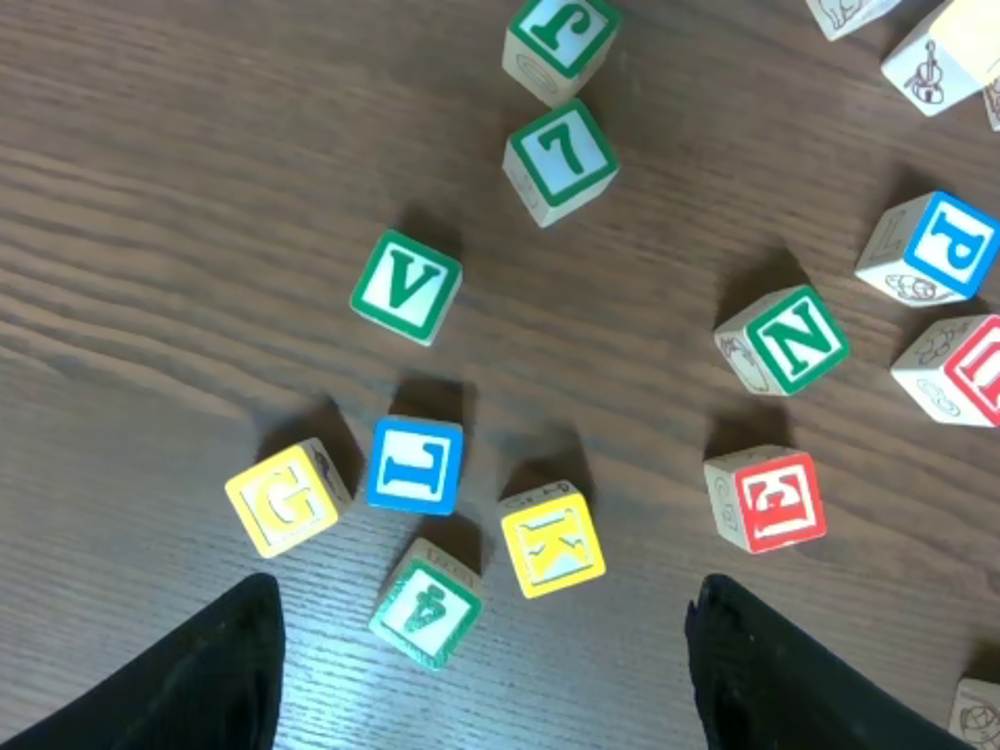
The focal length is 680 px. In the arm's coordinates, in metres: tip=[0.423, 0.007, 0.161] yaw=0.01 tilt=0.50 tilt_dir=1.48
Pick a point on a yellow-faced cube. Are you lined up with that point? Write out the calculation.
Yellow-faced cube: pixel (290, 496)
Spot straight below the gripper: (456, 490)
Gap right in the picture ≈ -0.056 m
Gap up in the picture ≈ -0.002 m
Picture right, in the arm's axes = (cos(yaw), sin(yaw)) = (cos(0.01), sin(0.01)) = (1.000, 0.010)
Picture up, in the arm's axes = (-sin(yaw), cos(yaw)) = (-0.010, 1.000)
Move = gap right × picture right + gap up × picture up = -0.056 × (1.000, 0.010) + (-0.002) × (-0.010, 1.000) = (-0.056, -0.003) m
New position = tip + move = (0.423, 0.007) + (-0.056, -0.003) = (0.367, 0.004) m
Distance to move = √((-0.056)² + (-0.003)²) = 0.056 m
Lined up (within 0.02 m)? 0.056 ≥ 0.02, so no
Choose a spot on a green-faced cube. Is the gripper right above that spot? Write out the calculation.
Green-faced cube: pixel (784, 344)
Spot straight below the gripper: (456, 490)
Gap right in the picture ≈ 0.116 m
Gap up in the picture ≈ 0.052 m
Picture right, in the arm's axes = (cos(yaw), sin(yaw)) = (cos(0.01), sin(0.01)) = (1.000, 0.010)
Picture up, in the arm's axes = (-sin(yaw), cos(yaw)) = (-0.010, 1.000)
Move = gap right × picture right + gap up × picture up = 0.116 × (1.000, 0.010) + 0.052 × (-0.010, 1.000) = (0.115, 0.053) m
New position = tip + move = (0.423, 0.007) + (0.115, 0.053) = (0.538, 0.060) m
Distance to move = √(0.115² + 0.053²) = 0.127 m
Lined up (within 0.02 m)? 0.127 ≥ 0.02, so no
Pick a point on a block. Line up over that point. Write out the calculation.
Block: pixel (563, 167)
Spot straight below the gripper: (456, 490)
Gap right in the picture ≈ 0.036 m
Gap up in the picture ≈ 0.113 m
Picture right, in the arm's axes = (cos(yaw), sin(yaw)) = (cos(0.01), sin(0.01)) = (1.000, 0.010)
Picture up, in the arm's axes = (-sin(yaw), cos(yaw)) = (-0.010, 1.000)
Move = gap right × picture right + gap up × picture up = 0.036 × (1.000, 0.010) + 0.113 × (-0.010, 1.000) = (0.035, 0.113) m
New position = tip + move = (0.423, 0.007) + (0.035, 0.113) = (0.458, 0.120) m
Distance to move = √(0.035² + 0.113²) = 0.118 m
Lined up to begin with (within 0.02 m)? 0.118 ≥ 0.02, so no
